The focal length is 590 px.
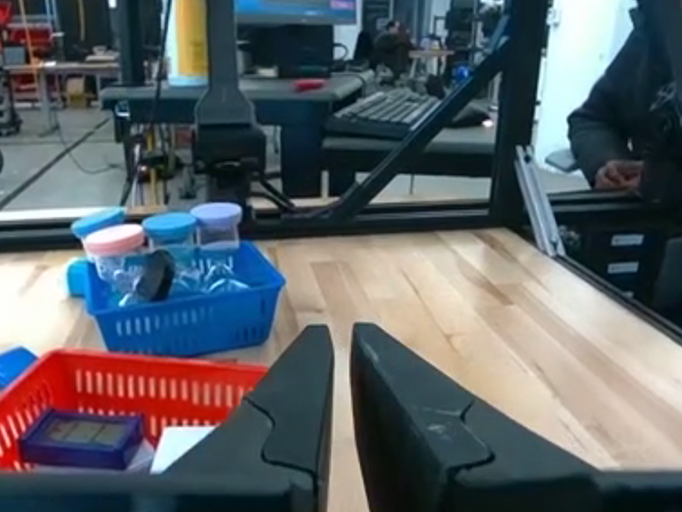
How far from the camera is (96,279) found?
19.12 inches

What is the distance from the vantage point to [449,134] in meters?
1.033

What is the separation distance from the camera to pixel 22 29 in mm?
4475

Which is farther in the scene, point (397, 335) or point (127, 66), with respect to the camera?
point (127, 66)

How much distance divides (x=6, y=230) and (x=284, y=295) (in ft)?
1.308

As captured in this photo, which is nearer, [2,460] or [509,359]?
[2,460]

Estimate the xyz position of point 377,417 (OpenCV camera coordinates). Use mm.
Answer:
(5, 23, 86)

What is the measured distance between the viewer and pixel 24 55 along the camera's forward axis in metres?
4.568

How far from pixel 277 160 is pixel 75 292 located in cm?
55.8

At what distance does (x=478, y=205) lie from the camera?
82.4 cm

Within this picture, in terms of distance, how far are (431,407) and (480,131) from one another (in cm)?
102.9

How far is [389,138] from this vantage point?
3.332 feet

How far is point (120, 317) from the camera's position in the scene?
0.417m

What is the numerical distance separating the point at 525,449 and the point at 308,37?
1271 millimetres

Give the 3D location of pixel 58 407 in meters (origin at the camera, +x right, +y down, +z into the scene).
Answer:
(-0.175, 0.094, 0.350)

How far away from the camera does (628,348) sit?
499mm
